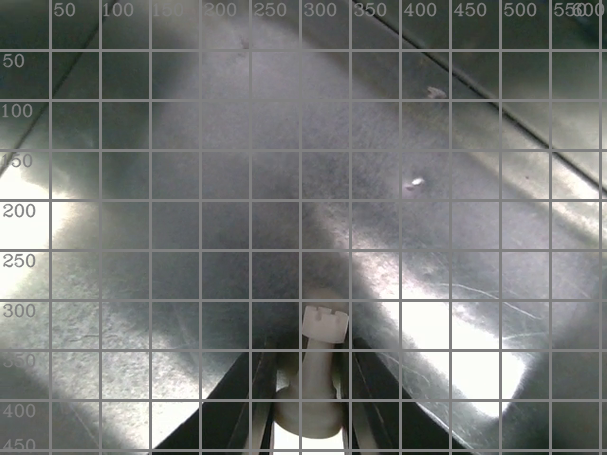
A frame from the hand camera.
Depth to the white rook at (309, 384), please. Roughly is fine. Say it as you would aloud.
Nine centimetres

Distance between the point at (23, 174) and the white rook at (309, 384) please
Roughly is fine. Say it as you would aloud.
Nine centimetres

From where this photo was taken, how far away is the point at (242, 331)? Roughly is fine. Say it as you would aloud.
Ten centimetres

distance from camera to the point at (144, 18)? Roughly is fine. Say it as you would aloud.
Ten centimetres

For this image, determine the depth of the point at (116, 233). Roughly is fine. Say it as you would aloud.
Ten centimetres

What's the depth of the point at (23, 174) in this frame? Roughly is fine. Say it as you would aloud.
Ten centimetres

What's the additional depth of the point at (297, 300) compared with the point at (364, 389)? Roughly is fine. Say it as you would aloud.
Three centimetres

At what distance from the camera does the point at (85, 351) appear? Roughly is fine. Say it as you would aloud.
Ten centimetres

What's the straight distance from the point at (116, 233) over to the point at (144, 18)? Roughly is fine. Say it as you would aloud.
Six centimetres

